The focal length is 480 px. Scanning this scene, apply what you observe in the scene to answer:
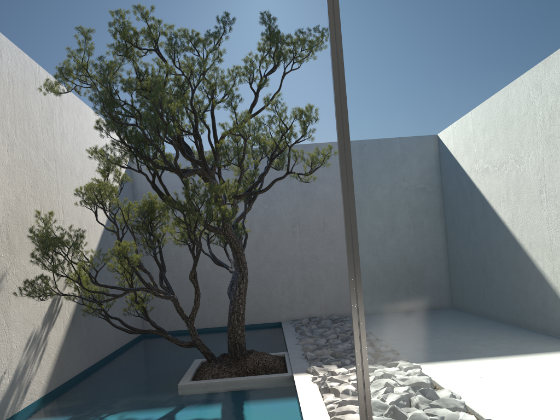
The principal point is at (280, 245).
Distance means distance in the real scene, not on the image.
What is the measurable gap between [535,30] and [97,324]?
512cm

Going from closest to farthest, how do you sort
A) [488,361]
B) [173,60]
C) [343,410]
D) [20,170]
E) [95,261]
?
1. [488,361]
2. [343,410]
3. [173,60]
4. [20,170]
5. [95,261]

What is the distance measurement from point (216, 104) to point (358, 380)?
2.89 meters

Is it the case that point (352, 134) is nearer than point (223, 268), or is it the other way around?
point (352, 134)

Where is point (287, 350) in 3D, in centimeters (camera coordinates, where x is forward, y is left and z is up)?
(544, -8, -118)

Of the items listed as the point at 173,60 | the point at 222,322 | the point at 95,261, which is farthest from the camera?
the point at 222,322

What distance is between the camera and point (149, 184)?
7.53 m

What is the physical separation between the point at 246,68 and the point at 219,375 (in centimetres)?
267

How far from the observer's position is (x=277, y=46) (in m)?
4.00

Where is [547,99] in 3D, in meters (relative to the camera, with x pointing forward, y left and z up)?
(1.74, -0.96, 0.52)

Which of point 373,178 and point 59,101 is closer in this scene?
point 373,178

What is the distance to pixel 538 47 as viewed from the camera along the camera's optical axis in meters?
1.75

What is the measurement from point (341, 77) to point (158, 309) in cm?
636

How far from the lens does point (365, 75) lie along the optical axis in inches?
67.9

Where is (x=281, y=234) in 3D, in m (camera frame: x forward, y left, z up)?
(7.58, -0.02, 0.16)

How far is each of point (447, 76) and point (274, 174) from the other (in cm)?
592

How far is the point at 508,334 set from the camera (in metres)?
1.72

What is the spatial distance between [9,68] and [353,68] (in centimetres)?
346

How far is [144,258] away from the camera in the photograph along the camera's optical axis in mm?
7506

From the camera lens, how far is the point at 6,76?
12.9 feet

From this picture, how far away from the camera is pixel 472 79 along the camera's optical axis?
1736 millimetres

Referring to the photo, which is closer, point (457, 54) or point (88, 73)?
point (457, 54)

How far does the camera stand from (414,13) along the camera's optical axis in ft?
5.69
